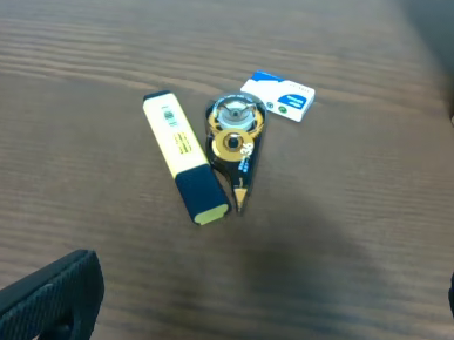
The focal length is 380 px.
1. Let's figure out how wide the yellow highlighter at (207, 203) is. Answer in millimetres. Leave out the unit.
24
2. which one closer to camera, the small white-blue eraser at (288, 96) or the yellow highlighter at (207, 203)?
yellow highlighter
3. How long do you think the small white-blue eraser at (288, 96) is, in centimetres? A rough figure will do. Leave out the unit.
5
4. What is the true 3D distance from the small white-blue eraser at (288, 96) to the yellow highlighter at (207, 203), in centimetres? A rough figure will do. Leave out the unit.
11
